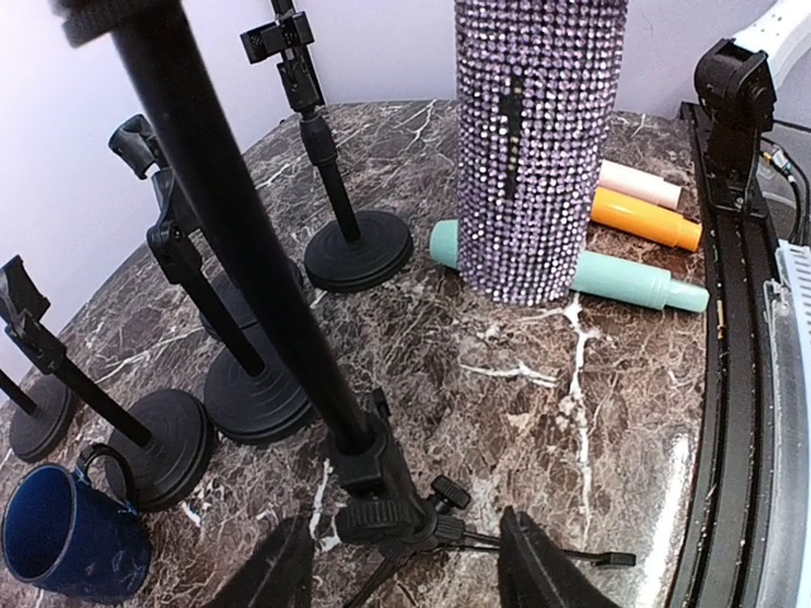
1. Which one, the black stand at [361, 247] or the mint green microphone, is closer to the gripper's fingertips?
The mint green microphone.
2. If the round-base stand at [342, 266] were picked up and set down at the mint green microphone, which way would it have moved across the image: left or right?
Right.
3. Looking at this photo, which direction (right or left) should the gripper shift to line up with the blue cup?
Left.
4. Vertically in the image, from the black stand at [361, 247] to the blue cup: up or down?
Down.
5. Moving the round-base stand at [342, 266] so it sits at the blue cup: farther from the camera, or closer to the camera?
Closer.
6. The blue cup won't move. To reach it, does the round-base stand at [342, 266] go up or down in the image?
Down.
